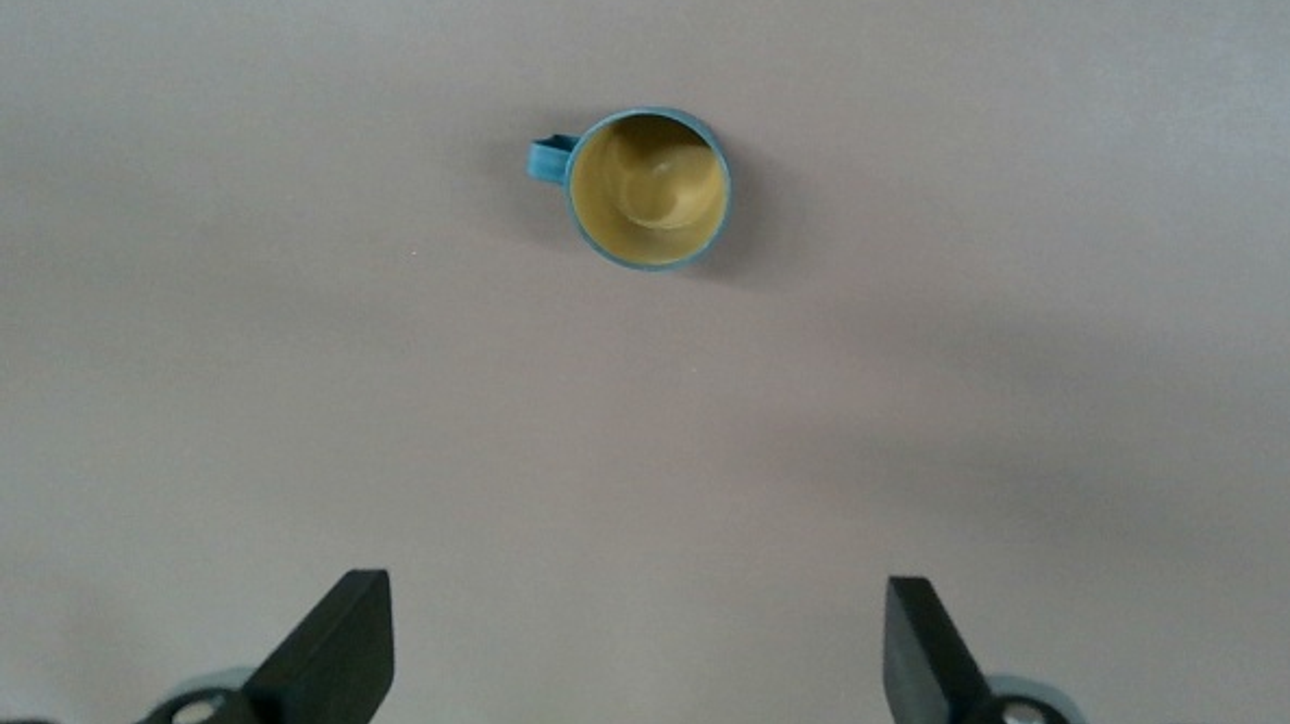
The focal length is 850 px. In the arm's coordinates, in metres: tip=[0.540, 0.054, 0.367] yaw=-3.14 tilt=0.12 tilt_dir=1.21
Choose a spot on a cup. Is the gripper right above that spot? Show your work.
Cup: pixel (647, 190)
Going straight down, the gripper lands at: (702, 252)
Offset right in the image ≈ -0.033 m
Offset up in the image ≈ 0.039 m
Image right, in the arm's axes = (cos(yaw), sin(yaw)) = (cos(-3.14), sin(-3.14)) = (-1.000, -0.002)
Image up, in the arm's axes = (-sin(yaw), cos(yaw)) = (0.002, -1.000)
Move = offset right × image right + offset up × image up = -0.033 × (-1.000, -0.002) + 0.039 × (0.002, -1.000) = (0.033, -0.039) m
Target = tip + move = (0.540, 0.054) + (0.033, -0.039) = (0.573, 0.015) m
Distance to move = √(0.033² + (-0.039)²) = 0.051 m
Lined up (within 0.02 m)? 0.051 ≥ 0.02, so no
